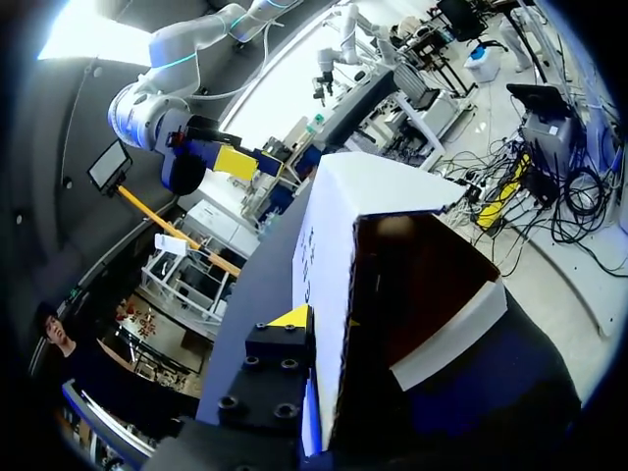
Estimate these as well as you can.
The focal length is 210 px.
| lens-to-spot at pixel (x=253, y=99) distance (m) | 4.0 |
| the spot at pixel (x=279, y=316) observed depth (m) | 0.3 |
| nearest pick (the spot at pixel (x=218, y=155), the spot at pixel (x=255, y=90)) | spot at pixel (x=218, y=155) |
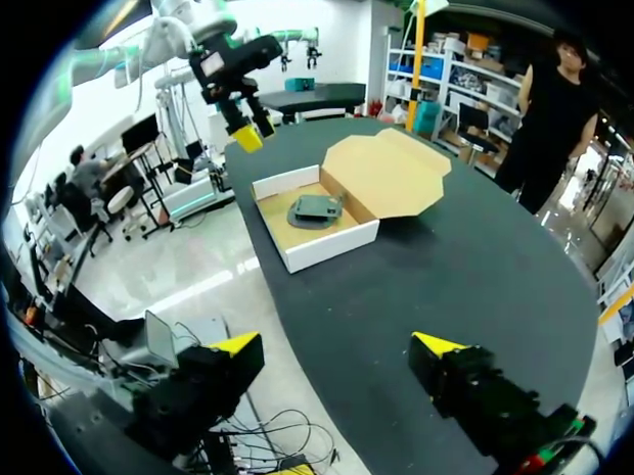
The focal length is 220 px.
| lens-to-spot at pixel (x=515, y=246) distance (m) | 0.3 |
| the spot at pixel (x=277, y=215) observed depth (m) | 0.4 |
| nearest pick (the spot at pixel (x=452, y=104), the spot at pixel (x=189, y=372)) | spot at pixel (x=189, y=372) |
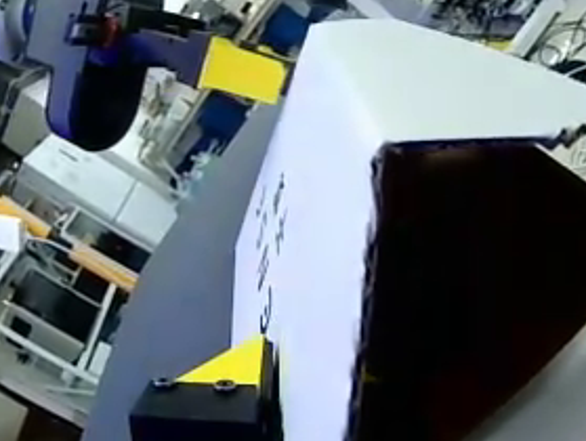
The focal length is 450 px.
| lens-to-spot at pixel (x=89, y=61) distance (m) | 0.2 |
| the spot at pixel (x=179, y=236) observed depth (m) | 0.7 |
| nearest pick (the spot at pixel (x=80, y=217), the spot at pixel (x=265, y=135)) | spot at pixel (x=265, y=135) |
